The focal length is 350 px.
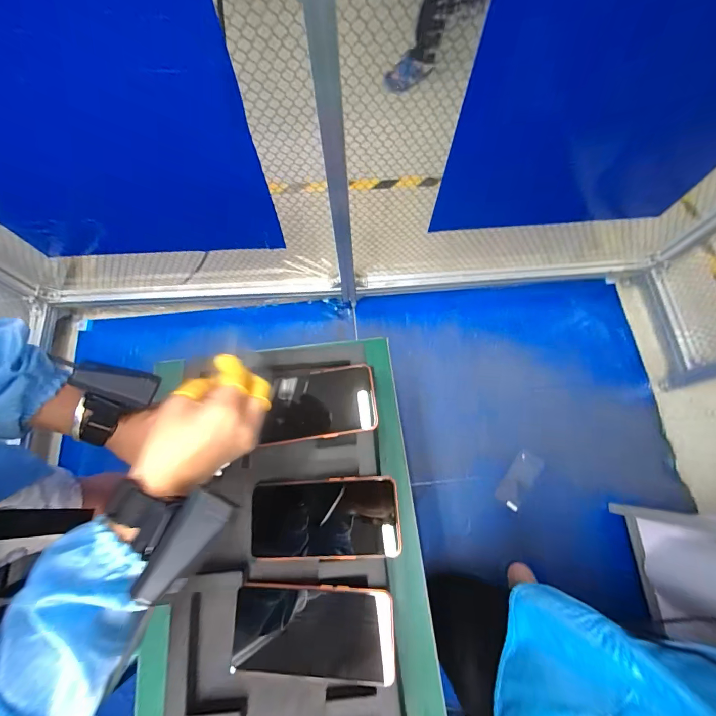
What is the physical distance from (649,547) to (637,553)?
37 mm

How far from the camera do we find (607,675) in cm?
33.8

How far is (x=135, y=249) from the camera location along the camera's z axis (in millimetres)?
863

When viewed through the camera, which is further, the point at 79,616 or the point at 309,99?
the point at 309,99

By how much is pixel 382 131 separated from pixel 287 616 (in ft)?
2.711

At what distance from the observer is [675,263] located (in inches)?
39.62

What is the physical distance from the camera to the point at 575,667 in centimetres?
36.9

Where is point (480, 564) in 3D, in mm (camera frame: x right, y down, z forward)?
(315, 533, 900)

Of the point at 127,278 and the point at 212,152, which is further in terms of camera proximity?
the point at 127,278

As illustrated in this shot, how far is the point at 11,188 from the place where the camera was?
0.684m

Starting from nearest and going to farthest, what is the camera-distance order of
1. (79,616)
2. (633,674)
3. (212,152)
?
(79,616) < (633,674) < (212,152)

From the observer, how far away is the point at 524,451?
1.014 metres

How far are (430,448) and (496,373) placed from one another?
0.307 meters

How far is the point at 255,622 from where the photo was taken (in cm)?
52.4

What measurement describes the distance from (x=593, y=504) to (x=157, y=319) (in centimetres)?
145.9

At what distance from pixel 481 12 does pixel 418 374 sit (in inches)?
32.22

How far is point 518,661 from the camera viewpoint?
435 mm

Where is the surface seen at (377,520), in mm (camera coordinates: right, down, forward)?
(28, 233, 500)

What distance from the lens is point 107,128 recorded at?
0.620 m

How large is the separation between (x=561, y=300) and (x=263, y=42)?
1140mm

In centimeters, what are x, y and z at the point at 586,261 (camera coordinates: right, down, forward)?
(68.6, -28.9, 104.8)

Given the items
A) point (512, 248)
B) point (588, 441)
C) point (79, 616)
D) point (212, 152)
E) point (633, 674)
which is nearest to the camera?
point (79, 616)

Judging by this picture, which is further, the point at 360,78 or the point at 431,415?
the point at 431,415
